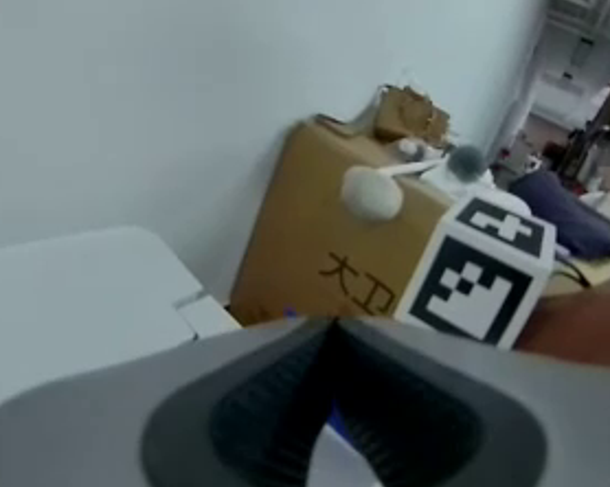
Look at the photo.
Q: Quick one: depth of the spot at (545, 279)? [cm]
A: ~14.3cm
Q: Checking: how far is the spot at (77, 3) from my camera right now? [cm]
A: ~28.5cm
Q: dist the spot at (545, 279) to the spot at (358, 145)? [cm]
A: ~65.2cm
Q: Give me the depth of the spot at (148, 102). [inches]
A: ~17.6in
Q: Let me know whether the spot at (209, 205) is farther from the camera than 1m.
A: no
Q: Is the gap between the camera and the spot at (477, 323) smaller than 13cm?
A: no
